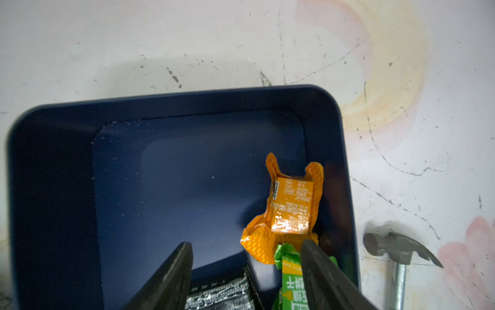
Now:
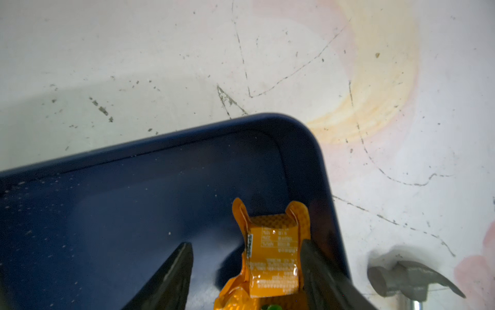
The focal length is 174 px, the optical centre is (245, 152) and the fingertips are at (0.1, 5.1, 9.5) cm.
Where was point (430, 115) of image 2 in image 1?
[430, 119]
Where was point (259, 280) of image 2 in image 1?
[279, 219]
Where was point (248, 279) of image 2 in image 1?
[270, 219]
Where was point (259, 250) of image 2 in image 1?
[282, 195]
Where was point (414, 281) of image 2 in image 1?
[401, 247]
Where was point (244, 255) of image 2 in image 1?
[270, 198]
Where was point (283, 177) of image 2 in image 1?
[304, 149]
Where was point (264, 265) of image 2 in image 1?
[285, 207]
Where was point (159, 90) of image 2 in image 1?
[217, 69]
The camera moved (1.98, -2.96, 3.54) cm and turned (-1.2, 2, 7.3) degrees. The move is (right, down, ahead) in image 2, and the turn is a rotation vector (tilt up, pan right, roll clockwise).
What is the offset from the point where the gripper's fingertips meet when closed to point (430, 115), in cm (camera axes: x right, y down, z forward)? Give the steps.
In image 1: (430, 119)
Lens distortion: small
With the camera's turn undone = (430, 119) rotated by (1.2, -2, -7.3) degrees = (413, 94)
Parallax in y = 94 - 115 = -21 px
Pixels from centre = 94 - 152 = -58 px
Depth = (focal length × move down - pixels from centre × move ahead) / parallax = (174 × (-2.96) - (-58) × 3.54) / (-21) = (-515.04 - (-205.32)) / (-21) = -309.72 / (-21) = 14.7 cm
Right of the camera ≈ 15.8 cm
Down from the camera ≈ -2.9 cm
Offset = (right, down, depth) - fingertips = (15.8, -2.9, 14.7) - (0.1, 5.1, 9.5) = (15.7, -8.0, 5.2) cm
If I closed now, would that point be between the fingertips? no
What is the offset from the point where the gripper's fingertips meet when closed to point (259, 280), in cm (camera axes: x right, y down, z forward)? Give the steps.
In image 1: (279, 219)
Lens distortion: small
With the camera's turn undone = (279, 219) rotated by (1.2, -2, -7.3) degrees = (280, 210)
Parallax in y = 210 - 280 = -70 px
Pixels from centre = 210 - 152 = 58 px
Depth = (focal length × move down - pixels from centre × move ahead) / parallax = (174 × (-2.96) - 58 × 3.54) / (-70) = (-515.04 - 205.32) / (-70) = -720.36 / (-70) = 10.3 cm
Right of the camera ≈ 0.9 cm
Down from the camera ≈ 7.1 cm
Offset = (right, down, depth) - fingertips = (0.9, 7.1, 10.3) - (0.1, 5.1, 9.5) = (0.8, 2.0, 0.8) cm
If I closed now, would that point be between the fingertips? no
